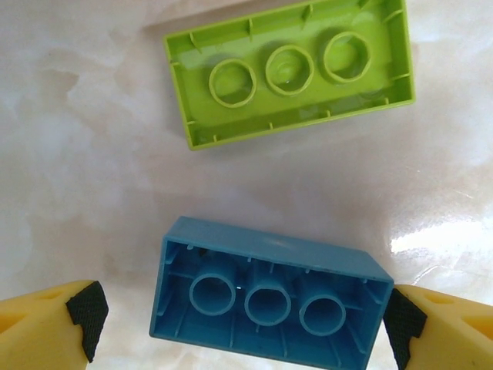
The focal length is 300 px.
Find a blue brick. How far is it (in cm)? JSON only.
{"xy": [242, 290], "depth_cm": 9.4}
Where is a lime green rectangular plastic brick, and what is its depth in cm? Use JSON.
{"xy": [300, 65], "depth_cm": 8.4}
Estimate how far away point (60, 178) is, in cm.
10.2
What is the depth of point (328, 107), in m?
0.087
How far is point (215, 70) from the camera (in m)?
0.083
